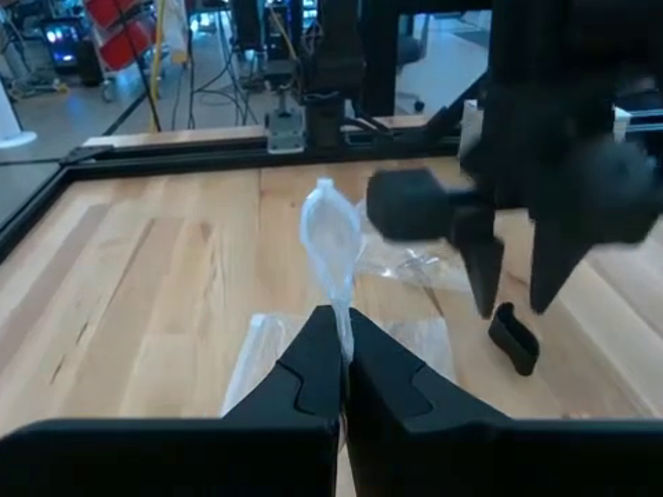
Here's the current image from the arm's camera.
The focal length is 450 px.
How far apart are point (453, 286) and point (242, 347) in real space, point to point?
roughly 190 mm
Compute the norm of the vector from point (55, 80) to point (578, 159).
roughly 4635 mm
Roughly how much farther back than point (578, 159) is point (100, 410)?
roughly 75 mm
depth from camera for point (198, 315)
roughly 377 mm
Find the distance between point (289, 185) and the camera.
roughly 577 mm
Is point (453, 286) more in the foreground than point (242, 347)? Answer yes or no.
no
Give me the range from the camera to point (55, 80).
roughly 3792 mm
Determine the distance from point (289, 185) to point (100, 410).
roughly 357 mm
